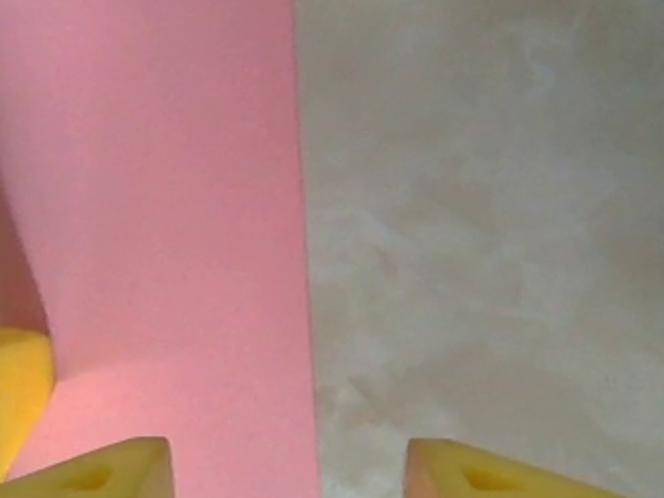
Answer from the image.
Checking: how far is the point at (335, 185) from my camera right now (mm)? 156 millimetres.
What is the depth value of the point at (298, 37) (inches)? 6.1 inches.
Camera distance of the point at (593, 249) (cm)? 13.0 centimetres.
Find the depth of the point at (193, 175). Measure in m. 0.176 metres.
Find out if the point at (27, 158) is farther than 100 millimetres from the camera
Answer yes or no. Yes.
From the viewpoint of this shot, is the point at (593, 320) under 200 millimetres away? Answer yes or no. Yes.
